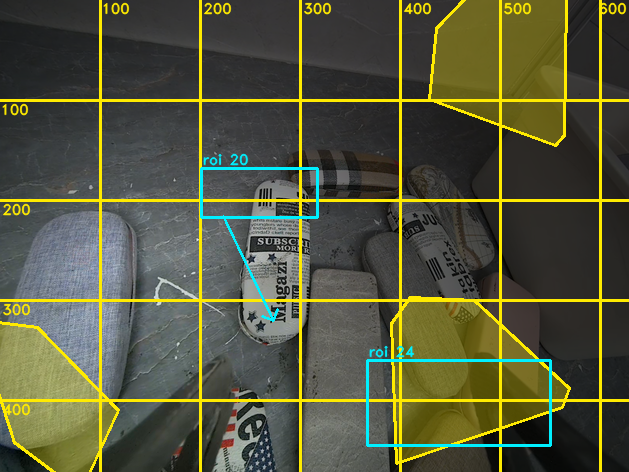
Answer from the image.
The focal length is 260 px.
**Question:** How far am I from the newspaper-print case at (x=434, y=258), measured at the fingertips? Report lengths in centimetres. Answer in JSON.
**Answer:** {"result_cm": 23}

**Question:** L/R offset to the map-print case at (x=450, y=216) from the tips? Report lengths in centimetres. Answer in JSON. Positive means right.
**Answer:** {"right_cm": 13}

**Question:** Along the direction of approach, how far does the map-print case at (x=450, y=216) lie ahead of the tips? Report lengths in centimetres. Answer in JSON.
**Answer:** {"result_cm": 25}

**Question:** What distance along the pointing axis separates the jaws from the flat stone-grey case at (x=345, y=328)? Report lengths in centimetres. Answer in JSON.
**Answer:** {"result_cm": 11}

